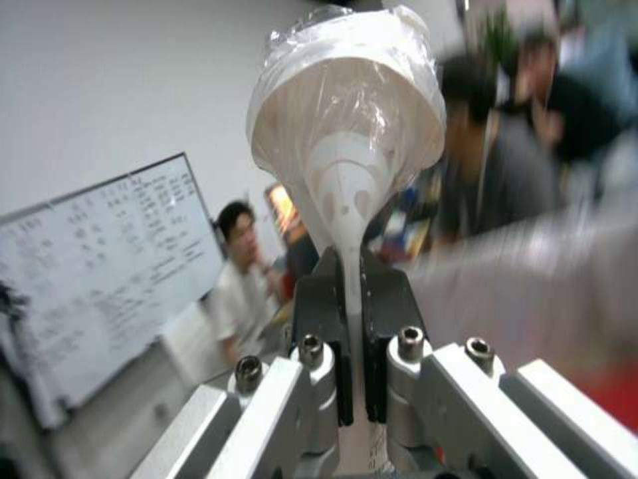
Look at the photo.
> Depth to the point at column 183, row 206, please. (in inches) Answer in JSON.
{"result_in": 101.8}
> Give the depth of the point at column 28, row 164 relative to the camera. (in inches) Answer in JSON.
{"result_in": 74.9}
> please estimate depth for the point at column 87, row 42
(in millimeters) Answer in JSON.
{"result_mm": 2279}
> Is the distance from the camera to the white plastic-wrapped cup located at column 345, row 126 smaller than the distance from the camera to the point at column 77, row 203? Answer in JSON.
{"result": true}
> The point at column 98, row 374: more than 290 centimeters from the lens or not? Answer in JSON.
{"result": false}
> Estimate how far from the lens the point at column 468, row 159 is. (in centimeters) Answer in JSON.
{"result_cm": 106.3}
